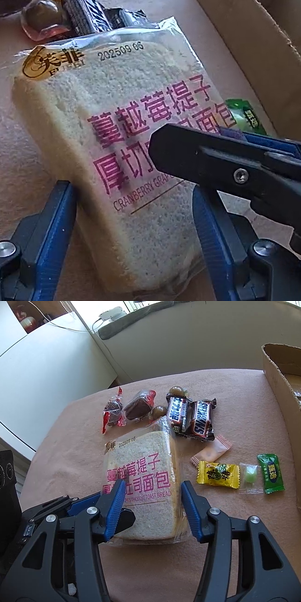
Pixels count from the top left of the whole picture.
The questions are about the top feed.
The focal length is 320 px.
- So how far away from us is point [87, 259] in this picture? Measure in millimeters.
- approx. 134mm
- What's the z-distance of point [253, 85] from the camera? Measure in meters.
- approx. 0.288m
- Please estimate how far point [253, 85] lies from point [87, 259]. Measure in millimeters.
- approx. 226mm
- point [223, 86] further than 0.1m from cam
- yep
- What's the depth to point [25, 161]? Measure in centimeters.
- approx. 14.5cm
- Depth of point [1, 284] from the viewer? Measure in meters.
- approx. 0.066m
